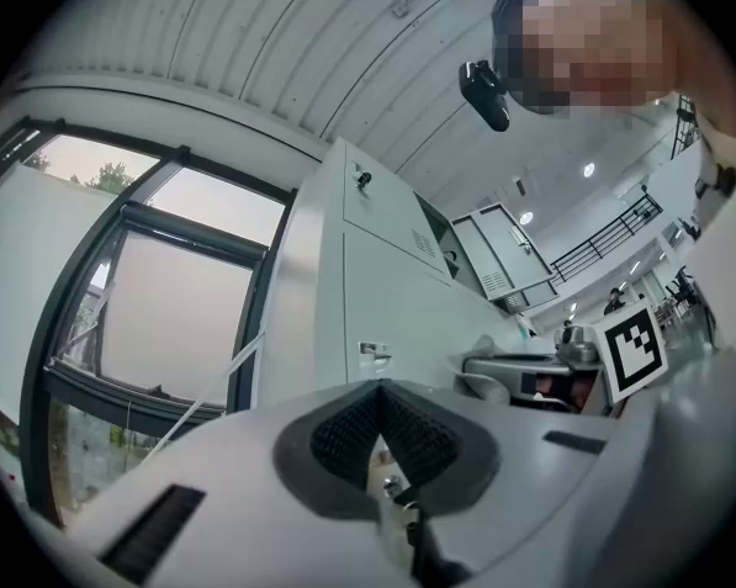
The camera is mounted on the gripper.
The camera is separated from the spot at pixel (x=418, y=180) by 164.3 cm.
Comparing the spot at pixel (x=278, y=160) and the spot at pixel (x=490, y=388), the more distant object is the spot at pixel (x=278, y=160).
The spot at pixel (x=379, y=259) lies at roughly 26.2 cm from the camera.
